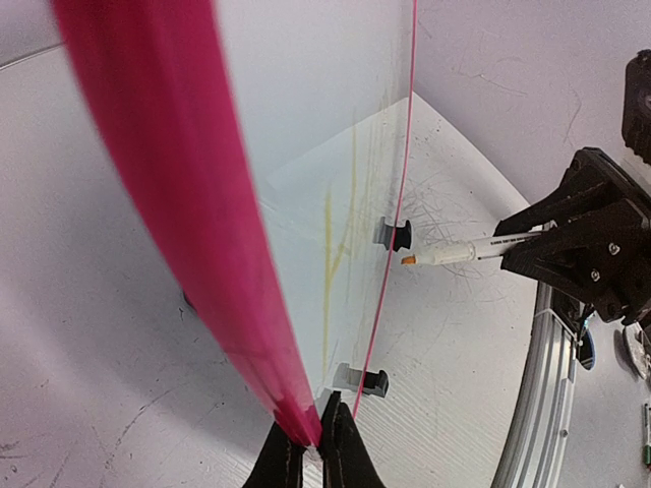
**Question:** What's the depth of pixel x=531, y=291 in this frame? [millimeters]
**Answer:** 453 mm

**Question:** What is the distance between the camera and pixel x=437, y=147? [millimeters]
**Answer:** 537 mm

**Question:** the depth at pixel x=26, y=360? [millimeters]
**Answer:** 165 mm

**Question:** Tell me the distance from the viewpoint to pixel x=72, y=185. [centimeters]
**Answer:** 24.3 cm

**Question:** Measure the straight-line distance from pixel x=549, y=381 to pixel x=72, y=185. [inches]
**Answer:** 22.4 in

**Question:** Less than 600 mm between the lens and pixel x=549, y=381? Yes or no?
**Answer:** Yes

